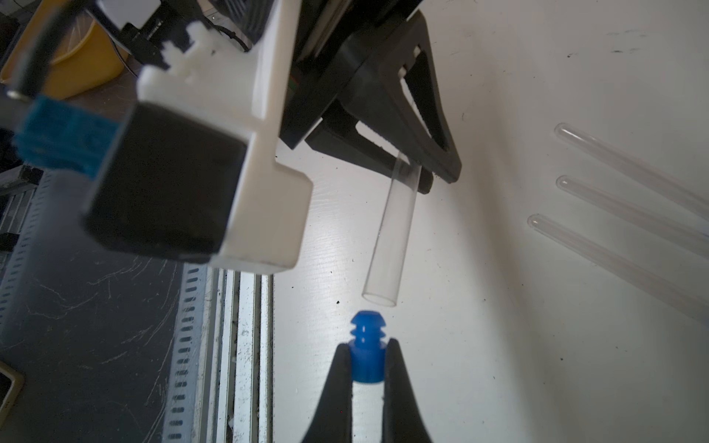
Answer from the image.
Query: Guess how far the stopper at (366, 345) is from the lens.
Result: Estimated at 0.089 meters.
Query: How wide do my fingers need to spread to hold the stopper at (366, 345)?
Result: 0.013 meters
